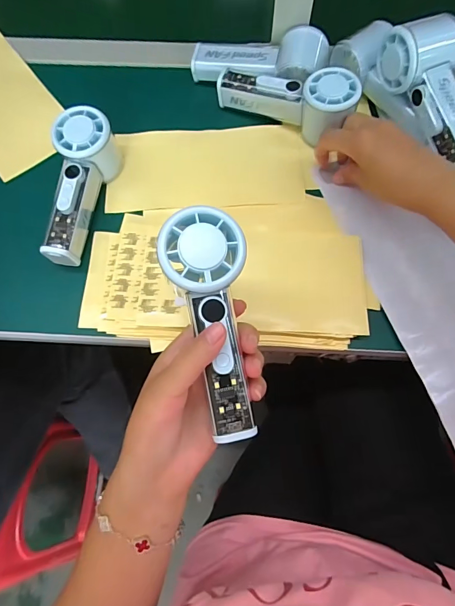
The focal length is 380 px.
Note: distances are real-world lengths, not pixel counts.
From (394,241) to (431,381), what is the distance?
0.143 metres

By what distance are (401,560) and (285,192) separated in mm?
393

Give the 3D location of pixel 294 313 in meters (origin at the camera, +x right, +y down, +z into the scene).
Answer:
(0.066, 0.010, 0.370)

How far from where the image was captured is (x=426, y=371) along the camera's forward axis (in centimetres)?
34.5

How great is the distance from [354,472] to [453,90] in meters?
0.437

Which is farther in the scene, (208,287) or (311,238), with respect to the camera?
(311,238)

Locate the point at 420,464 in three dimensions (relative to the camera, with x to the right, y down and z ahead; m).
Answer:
(0.223, 0.187, 0.434)

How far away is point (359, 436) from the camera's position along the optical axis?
480 millimetres

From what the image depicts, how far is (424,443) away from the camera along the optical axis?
43.4 cm

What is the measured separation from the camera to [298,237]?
397mm

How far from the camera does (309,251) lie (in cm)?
39.0

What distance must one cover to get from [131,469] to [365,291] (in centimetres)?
26.0

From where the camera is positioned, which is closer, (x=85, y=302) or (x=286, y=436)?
(x=85, y=302)

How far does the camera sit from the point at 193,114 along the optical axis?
0.462m

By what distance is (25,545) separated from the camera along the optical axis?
0.631 metres

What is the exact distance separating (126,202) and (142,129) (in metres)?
0.115

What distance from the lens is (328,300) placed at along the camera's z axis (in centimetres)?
36.9

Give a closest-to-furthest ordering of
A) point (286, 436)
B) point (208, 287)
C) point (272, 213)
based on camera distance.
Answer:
1. point (208, 287)
2. point (272, 213)
3. point (286, 436)

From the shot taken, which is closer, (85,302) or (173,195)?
(85,302)

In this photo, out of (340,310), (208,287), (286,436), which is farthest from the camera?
(286,436)

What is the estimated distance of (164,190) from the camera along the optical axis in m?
0.420

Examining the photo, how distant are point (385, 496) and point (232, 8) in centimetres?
117.1

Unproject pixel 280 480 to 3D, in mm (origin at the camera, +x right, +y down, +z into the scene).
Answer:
(71, 241, 510)
